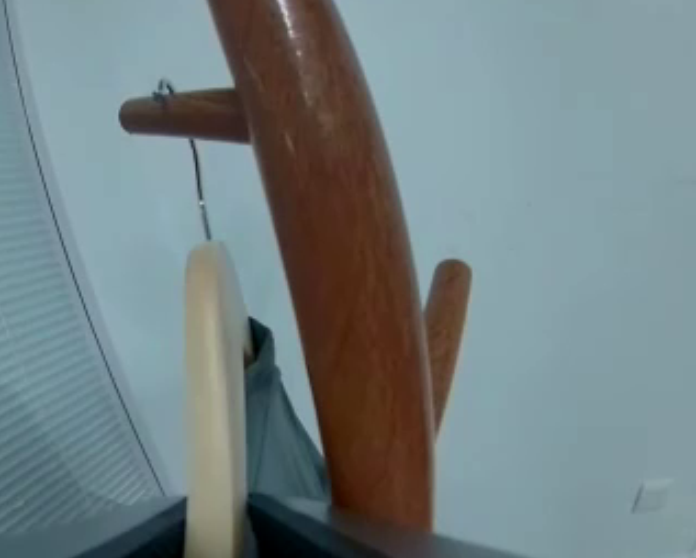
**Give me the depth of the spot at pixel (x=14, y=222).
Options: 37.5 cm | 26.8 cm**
37.5 cm

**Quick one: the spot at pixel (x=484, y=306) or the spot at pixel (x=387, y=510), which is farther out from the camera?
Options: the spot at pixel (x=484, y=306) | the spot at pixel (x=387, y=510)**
the spot at pixel (x=484, y=306)

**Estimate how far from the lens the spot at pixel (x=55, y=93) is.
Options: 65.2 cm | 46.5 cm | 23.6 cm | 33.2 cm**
46.5 cm

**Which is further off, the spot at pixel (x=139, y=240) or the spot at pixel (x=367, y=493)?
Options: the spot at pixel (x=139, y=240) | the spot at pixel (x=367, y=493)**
the spot at pixel (x=139, y=240)

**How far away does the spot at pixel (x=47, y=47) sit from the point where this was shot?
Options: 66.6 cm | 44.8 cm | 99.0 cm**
44.8 cm

